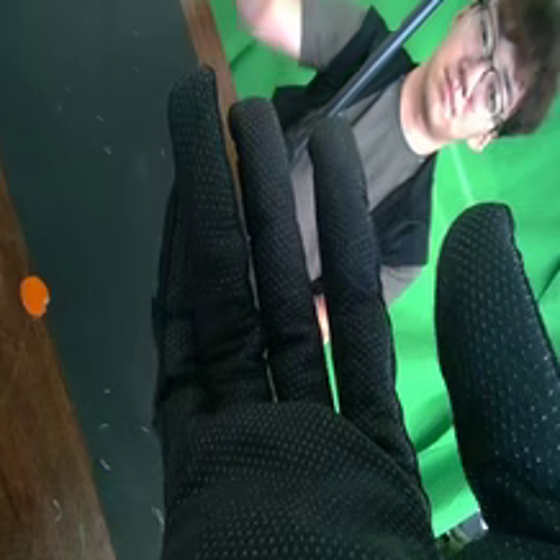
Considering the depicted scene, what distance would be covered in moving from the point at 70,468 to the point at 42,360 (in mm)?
35

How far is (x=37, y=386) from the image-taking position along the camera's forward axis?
0.478ft

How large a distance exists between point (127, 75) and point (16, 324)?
0.560 feet

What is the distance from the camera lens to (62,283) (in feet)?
0.555

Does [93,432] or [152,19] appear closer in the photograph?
[93,432]

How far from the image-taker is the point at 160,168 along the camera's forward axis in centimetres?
27.6

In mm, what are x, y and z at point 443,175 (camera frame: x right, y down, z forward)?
(773, -278, 1365)

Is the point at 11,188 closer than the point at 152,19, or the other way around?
the point at 11,188

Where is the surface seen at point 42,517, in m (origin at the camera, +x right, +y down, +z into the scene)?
(-0.110, 0.062, 0.134)

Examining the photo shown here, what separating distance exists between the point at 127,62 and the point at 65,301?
6.36 inches

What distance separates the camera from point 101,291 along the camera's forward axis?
0.619 feet

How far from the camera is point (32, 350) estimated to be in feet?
0.484

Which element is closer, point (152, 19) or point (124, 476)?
point (124, 476)

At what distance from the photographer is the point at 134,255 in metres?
0.220

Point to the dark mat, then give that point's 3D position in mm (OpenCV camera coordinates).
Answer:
[68,183], at (-139, -36, 188)

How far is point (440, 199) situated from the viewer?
1.391 meters

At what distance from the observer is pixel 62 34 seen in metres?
0.216

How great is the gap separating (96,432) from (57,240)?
7.0cm
